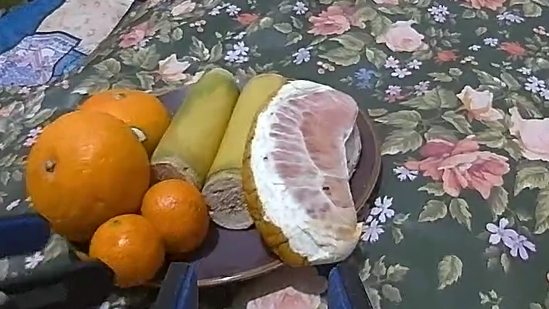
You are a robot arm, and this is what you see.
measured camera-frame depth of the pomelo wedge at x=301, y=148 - 0.21 meters.
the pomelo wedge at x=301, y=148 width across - 0.05 meters.
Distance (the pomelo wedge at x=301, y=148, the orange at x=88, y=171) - 0.10 meters.
